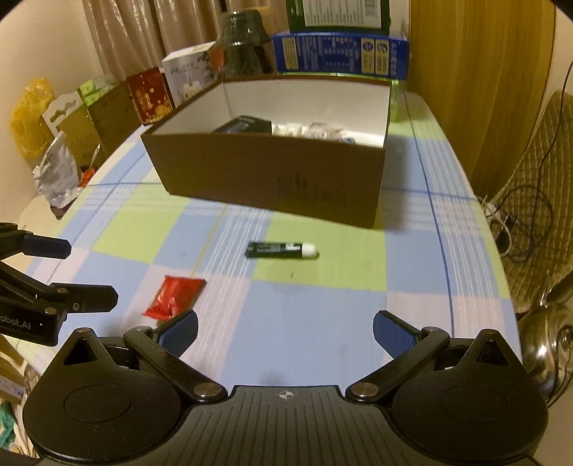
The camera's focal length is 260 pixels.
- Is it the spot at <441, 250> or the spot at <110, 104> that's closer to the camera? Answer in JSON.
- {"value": "spot at <441, 250>"}
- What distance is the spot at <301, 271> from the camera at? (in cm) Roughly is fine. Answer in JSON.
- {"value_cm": 30}
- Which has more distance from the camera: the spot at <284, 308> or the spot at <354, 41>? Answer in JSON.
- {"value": "spot at <354, 41>"}
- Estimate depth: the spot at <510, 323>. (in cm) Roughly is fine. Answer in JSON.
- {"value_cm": 21}
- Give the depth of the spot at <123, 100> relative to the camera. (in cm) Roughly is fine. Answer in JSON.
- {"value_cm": 113}
